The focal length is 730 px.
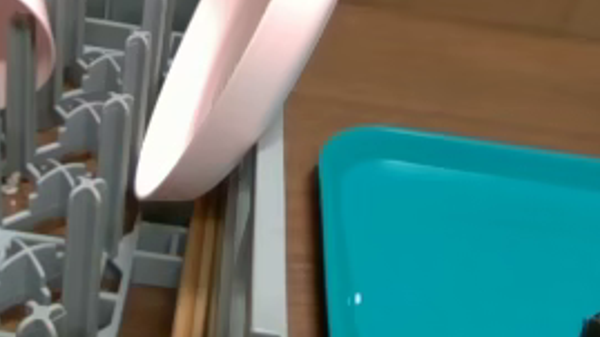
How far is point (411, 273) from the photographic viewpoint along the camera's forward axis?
0.362 metres

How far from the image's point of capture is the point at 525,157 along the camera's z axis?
0.445m

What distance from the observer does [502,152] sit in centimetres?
44.3

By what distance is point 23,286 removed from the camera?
0.281 metres

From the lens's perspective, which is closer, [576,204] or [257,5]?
[257,5]

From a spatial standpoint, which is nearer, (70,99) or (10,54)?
(10,54)

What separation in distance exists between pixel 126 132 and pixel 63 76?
7.01 inches

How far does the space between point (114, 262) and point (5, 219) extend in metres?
0.053

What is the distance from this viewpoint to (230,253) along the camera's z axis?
253 mm

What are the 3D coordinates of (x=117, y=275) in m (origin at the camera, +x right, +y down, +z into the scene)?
(-0.078, 0.045, 0.307)

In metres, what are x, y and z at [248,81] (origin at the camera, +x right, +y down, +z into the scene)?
(-0.016, -0.027, 0.224)

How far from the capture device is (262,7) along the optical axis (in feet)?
1.034

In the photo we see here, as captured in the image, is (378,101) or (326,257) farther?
(378,101)

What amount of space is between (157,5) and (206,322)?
168 mm

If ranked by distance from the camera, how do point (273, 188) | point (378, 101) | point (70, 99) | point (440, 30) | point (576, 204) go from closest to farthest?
1. point (273, 188)
2. point (70, 99)
3. point (576, 204)
4. point (378, 101)
5. point (440, 30)

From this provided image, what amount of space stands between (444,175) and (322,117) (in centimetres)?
8.3

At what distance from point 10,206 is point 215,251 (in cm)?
11.4

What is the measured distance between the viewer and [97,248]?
9.28 inches

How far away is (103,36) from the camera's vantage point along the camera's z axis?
444 mm

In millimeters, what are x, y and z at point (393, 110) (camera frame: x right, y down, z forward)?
(61, -39, 488)

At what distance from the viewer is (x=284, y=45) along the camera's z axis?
8.62 inches

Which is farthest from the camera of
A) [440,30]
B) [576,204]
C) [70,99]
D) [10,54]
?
[440,30]

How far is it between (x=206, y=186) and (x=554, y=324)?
191mm
